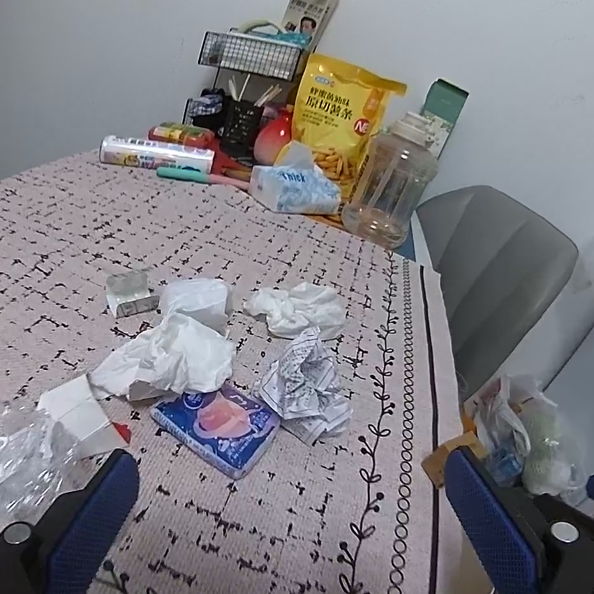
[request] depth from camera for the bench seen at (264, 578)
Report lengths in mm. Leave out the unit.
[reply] 191
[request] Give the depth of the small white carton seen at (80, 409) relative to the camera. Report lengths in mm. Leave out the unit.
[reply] 205
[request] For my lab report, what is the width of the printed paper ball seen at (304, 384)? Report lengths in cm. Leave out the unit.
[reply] 6.9
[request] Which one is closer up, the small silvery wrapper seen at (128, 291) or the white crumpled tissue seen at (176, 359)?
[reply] white crumpled tissue
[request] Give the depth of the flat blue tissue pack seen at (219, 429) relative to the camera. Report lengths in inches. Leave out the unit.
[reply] 9.3
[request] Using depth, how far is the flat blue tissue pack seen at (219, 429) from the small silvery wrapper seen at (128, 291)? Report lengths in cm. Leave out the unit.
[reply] 16.4
